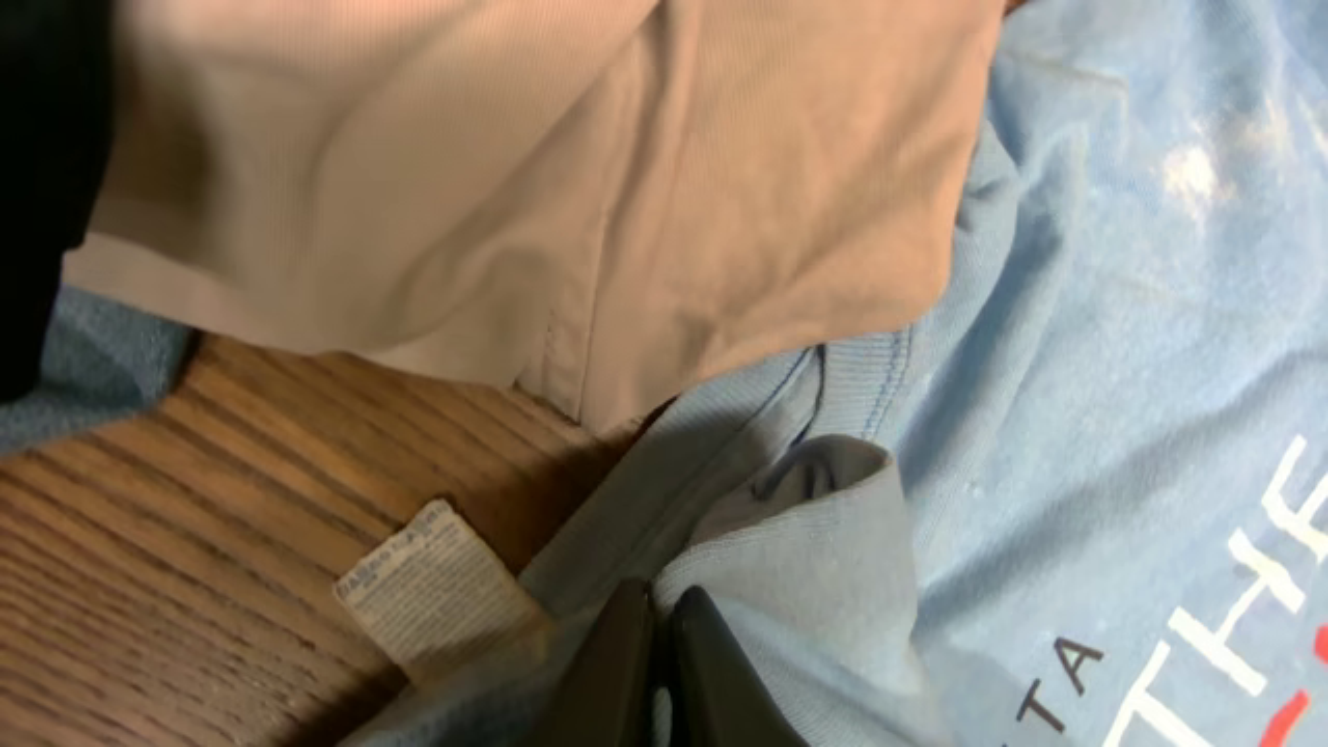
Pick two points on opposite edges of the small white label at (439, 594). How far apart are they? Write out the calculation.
Physical size ≈ 2.8 cm
Opposite edges: (378, 646), (492, 550)
Apparent size = √((492 - 378)² + (646 - 550)²) = 149 px
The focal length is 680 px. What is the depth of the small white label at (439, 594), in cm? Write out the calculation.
Distance from the camera = focal length × physical size / apparent size = 680 × 2.8 / 149 = 12.8 cm
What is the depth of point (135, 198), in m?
0.08
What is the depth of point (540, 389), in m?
0.12
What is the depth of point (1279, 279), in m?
0.17
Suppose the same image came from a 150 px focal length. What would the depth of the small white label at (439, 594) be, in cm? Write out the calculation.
Distance from the camera = focal length × physical size / apparent size = 150 × 2.8 / 149 = 2.8 cm
